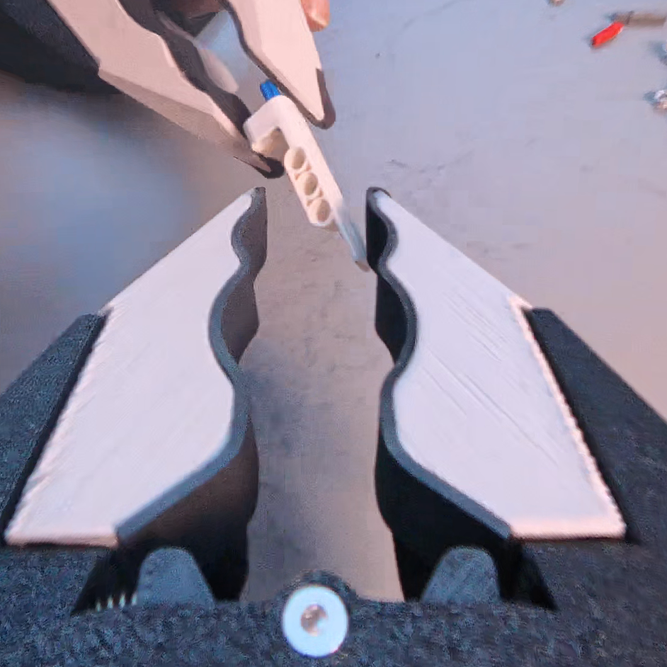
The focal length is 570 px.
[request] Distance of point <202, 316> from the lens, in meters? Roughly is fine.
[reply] The depth is 0.09 m.
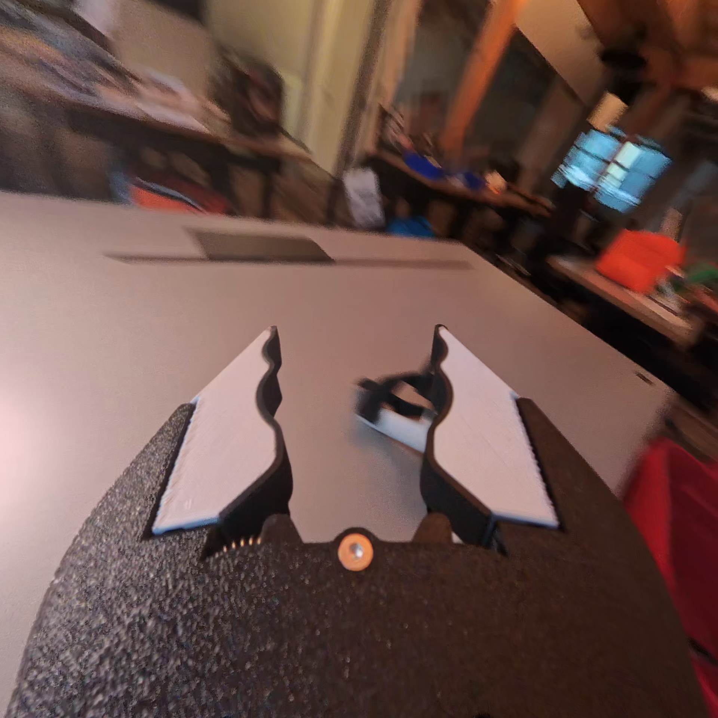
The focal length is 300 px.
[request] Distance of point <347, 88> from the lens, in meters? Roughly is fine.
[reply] The depth is 3.58 m.
